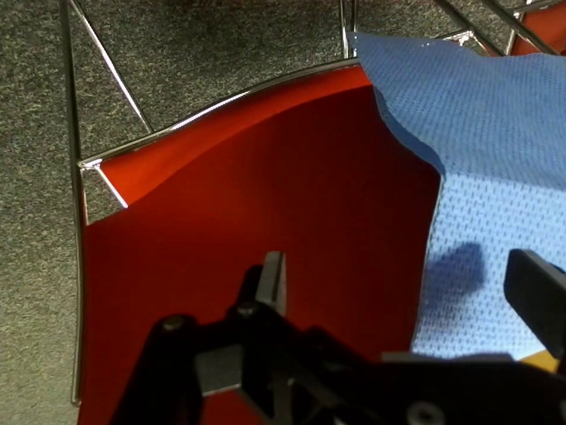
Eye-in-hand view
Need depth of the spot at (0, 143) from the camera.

The depth is 832 millimeters.

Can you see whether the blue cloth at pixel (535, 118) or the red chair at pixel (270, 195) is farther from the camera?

It's the red chair.

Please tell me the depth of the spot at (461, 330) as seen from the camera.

About 165 millimeters from the camera.

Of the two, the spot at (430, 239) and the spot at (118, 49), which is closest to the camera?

The spot at (430, 239) is nearer.

